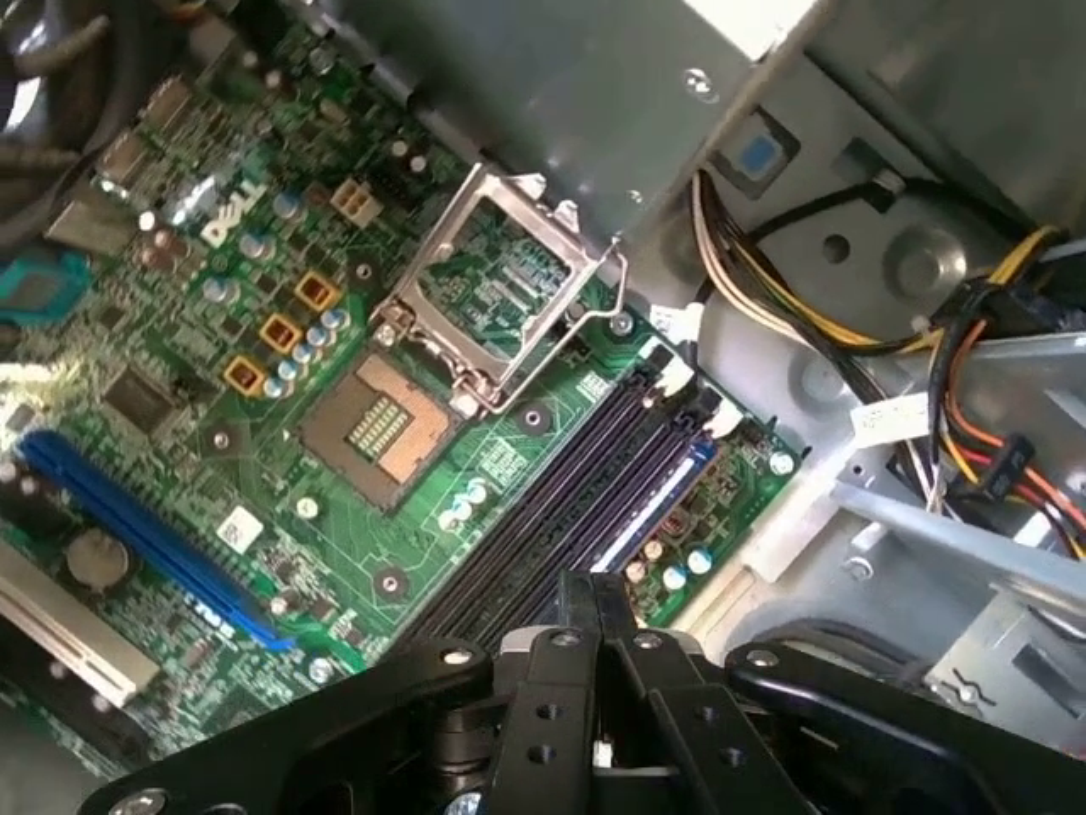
1. With x set to the open processor socket at (397, 416)'s center column, would img[:, x:] contain the ram at (659, 491)'s center?
yes
2. If the ram at (659, 491) were pushed toward the left edge of the photo, would it get horizontally farther from the open processor socket at (397, 416)?
no
